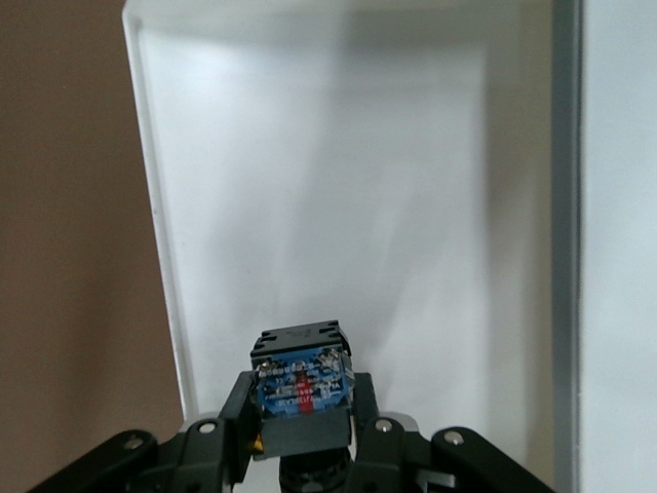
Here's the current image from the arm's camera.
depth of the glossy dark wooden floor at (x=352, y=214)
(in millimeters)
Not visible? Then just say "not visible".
not visible
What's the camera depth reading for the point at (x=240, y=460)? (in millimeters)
About 125 millimetres
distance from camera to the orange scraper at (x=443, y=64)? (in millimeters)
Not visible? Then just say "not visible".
not visible
